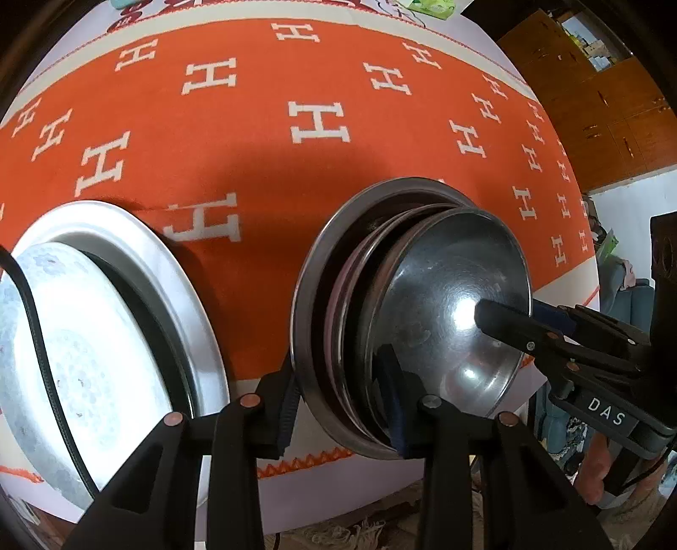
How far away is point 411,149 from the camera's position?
7.81 inches

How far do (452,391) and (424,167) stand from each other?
17.8 centimetres

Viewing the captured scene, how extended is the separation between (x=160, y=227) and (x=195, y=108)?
10.5cm

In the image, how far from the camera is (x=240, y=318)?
14.4cm

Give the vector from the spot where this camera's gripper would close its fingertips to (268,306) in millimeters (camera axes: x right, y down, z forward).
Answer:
(-40, -23, 20)

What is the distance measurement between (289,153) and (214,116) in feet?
0.23

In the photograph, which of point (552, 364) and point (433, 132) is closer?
point (552, 364)

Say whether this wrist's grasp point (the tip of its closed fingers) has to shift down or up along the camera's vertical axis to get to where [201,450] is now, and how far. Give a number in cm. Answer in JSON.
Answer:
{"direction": "down", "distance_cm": 1.8}

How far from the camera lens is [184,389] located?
110 millimetres

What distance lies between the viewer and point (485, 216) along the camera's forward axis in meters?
0.10

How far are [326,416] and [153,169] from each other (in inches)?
7.21

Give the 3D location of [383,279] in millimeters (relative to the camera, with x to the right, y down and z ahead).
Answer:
(17, -2, 92)

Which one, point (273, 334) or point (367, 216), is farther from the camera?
point (273, 334)

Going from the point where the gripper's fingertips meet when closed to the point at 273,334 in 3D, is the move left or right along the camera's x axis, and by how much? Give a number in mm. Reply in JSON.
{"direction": "left", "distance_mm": 37}

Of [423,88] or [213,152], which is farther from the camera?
[423,88]

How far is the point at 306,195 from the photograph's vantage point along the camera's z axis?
164 mm

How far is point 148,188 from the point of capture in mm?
129

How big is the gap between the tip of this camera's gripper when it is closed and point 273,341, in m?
0.04

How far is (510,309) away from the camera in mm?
123

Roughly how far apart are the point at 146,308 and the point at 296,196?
0.11 metres

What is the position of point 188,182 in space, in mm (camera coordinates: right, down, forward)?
(-96, -68, 139)

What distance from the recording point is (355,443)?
104 mm

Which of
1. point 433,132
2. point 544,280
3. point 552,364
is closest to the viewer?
point 552,364

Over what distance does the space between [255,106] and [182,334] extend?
16.8cm

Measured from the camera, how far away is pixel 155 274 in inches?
4.46

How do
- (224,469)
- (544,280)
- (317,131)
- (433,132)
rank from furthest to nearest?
(544,280)
(433,132)
(317,131)
(224,469)

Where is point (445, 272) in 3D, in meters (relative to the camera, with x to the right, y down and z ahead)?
(0.057, -0.007, 0.129)
